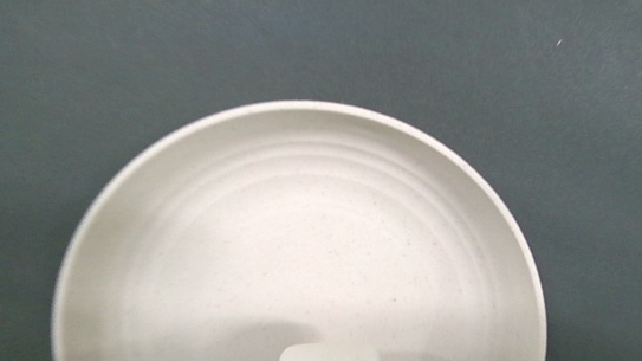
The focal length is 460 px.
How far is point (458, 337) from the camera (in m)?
0.209
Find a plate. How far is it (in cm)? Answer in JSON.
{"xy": [278, 225], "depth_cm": 19.9}
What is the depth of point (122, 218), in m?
0.182
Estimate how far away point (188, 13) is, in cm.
18.1
